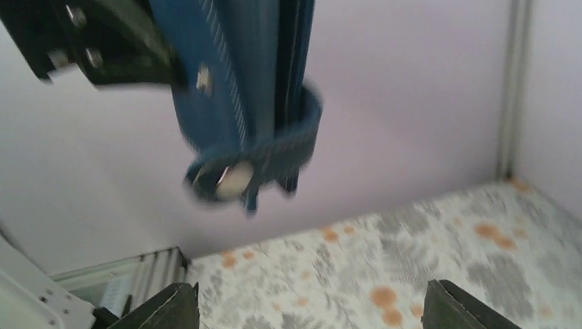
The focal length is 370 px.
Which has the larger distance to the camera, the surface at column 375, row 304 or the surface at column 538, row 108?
surface at column 538, row 108
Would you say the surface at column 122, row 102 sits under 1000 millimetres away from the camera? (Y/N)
Y.
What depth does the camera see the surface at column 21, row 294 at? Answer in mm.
393
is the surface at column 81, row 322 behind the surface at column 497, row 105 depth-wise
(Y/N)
N.
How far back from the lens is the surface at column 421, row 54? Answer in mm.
653
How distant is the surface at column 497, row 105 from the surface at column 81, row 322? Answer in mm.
779
